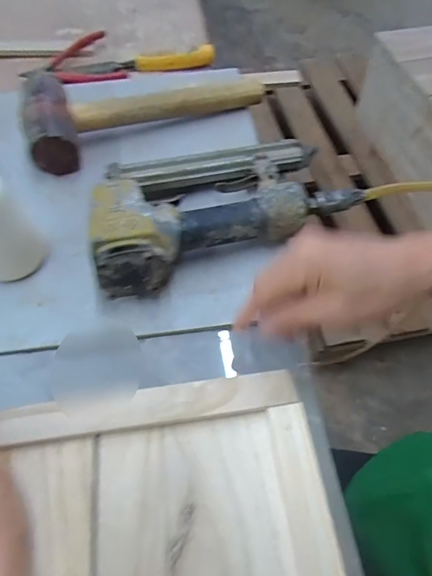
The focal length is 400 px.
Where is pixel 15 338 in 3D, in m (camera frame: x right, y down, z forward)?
(-0.174, 0.044, 0.347)

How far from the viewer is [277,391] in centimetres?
30.8

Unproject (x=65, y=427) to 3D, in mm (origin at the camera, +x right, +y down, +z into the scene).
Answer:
(-111, 103, 293)

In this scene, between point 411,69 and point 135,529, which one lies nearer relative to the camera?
point 135,529

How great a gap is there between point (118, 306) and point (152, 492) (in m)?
0.157

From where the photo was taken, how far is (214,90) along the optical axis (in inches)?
18.72

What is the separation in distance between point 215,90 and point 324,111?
41.27 inches

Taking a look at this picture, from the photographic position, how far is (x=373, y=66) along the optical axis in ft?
3.501

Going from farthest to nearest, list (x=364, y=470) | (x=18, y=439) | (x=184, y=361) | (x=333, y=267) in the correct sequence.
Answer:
(x=364, y=470)
(x=184, y=361)
(x=18, y=439)
(x=333, y=267)

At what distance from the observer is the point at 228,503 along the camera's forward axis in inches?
10.71

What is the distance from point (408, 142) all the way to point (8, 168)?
97.8cm

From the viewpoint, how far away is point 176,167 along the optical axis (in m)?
0.414

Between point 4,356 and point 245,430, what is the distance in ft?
0.699

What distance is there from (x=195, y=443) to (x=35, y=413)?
0.122 meters

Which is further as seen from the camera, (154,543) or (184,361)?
(184,361)

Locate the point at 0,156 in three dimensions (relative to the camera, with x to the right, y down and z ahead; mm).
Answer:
(-253, -155, 469)

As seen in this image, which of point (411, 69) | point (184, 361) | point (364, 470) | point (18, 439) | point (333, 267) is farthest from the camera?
point (411, 69)

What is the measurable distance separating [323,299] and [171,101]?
1.077 ft

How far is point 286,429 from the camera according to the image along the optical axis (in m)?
0.292

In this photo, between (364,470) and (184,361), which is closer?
(184,361)

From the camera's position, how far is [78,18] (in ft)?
2.304

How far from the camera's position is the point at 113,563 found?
0.831ft

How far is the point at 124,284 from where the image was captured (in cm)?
33.3
